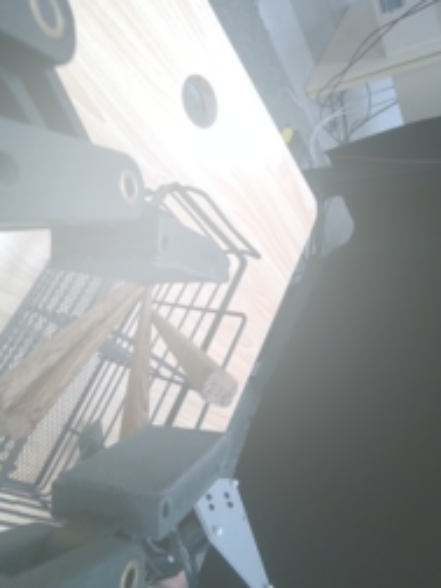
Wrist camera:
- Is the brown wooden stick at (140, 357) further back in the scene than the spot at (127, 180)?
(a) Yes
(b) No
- a
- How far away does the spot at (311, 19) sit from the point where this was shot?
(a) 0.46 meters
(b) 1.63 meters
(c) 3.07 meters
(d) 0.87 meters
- b
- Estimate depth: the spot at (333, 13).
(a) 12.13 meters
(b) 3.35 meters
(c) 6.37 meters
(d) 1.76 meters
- d
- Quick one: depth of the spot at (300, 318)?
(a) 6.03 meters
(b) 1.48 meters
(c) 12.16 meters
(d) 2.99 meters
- b
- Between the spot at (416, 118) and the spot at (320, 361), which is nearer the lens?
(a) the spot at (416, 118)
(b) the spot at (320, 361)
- b
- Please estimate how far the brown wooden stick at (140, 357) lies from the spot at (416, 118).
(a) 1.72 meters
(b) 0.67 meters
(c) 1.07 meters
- a
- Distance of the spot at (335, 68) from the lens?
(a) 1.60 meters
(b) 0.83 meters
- a
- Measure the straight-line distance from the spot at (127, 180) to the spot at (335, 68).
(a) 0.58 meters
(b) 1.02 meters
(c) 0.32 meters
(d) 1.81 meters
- d
